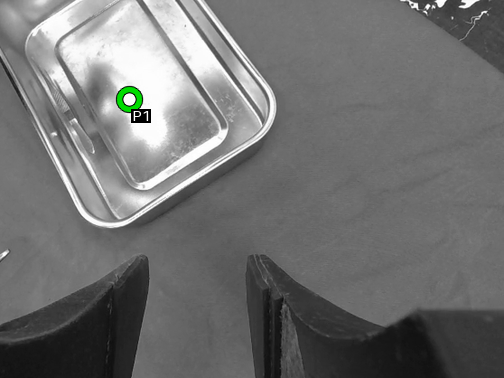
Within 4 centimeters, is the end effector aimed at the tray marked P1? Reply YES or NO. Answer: NO
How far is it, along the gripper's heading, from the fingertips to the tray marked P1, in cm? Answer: 19.4 centimeters
